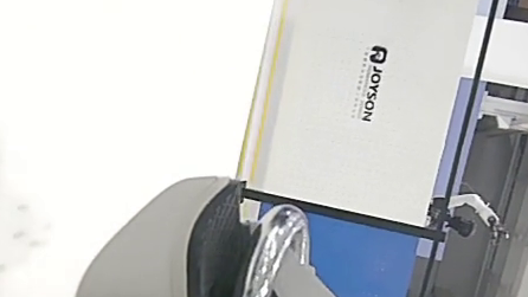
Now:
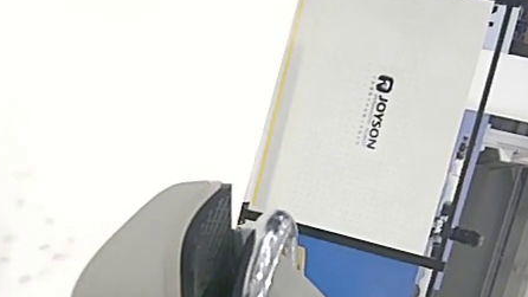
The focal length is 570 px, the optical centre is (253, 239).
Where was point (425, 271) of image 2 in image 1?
[426, 242]
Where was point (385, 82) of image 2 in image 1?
[378, 52]
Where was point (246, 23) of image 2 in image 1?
out of view
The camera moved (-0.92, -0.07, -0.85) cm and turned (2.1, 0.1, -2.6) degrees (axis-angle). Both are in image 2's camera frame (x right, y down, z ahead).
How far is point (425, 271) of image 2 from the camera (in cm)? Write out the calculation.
Same point in image 1: (426, 242)
Lens distortion: small
With the camera's turn undone = (426, 242) rotated by (-2.1, -0.1, 2.6) degrees = (424, 271)
Shift in x = 424 - 425 = -1 px, too small to triangulate
Estimated depth ≈ 286.3 cm
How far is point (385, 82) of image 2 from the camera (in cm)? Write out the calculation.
Same point in image 1: (378, 52)
Lens distortion: small
With the camera's turn undone = (378, 52) rotated by (-2.1, -0.1, 2.6) degrees = (383, 81)
Shift in x = 383 - 385 = -2 px, too small to triangulate
Estimated depth ≈ 273.9 cm
